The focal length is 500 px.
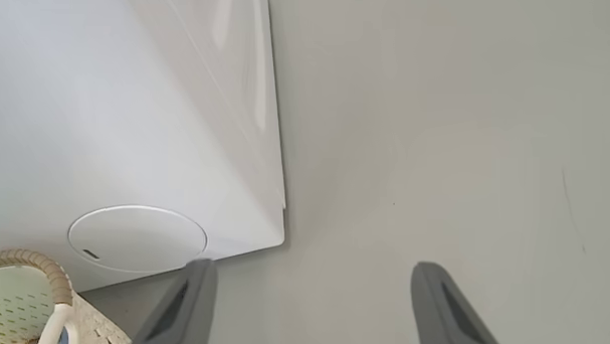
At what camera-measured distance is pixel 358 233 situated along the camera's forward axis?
41.8 cm

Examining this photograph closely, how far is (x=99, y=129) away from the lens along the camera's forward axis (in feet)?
0.927

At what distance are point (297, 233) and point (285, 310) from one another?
0.226 feet

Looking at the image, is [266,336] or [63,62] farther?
[266,336]

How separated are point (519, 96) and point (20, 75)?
392mm

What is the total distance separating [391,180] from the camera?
0.438m

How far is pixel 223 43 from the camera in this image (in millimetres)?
370

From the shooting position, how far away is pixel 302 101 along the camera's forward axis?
52.3 centimetres

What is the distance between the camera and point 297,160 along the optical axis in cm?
48.0

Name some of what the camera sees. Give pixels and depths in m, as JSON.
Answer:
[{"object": "white washing machine", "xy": [7, 34], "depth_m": 0.228}]

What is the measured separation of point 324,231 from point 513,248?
151 millimetres

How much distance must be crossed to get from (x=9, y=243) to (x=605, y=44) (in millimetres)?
533

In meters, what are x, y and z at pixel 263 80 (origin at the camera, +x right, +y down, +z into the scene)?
(-0.040, -0.086, 0.478)

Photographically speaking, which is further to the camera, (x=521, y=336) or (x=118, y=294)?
(x=118, y=294)

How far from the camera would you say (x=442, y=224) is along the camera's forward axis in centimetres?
40.0

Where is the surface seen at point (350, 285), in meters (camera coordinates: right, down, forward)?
(0.036, 0.091, 0.394)

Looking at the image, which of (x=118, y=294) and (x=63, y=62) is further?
(x=118, y=294)

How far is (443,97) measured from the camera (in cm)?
47.4
